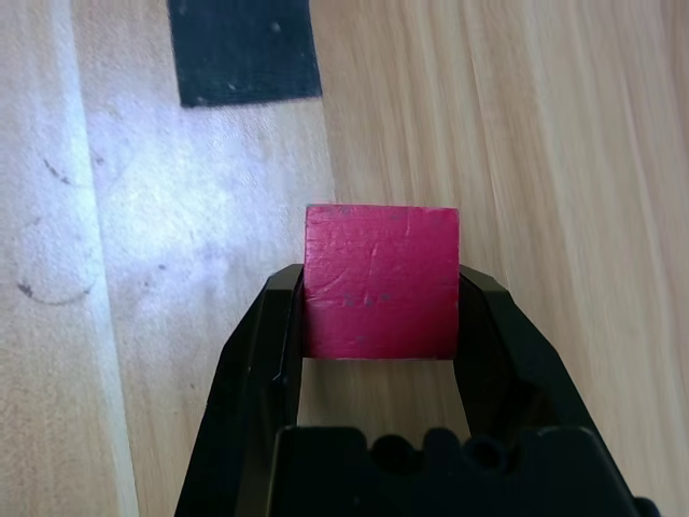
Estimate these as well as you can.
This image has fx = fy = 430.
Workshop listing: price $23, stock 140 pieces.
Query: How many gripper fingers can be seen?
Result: There are two gripper fingers.
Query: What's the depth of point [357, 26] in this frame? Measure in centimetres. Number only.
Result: 16.2
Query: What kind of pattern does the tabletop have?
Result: Wood grain
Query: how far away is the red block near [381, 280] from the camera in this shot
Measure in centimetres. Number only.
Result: 11.4
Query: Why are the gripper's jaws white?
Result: They aren't white; they're black.
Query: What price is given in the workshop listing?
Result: $23
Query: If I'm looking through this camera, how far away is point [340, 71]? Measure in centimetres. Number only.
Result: 16.0
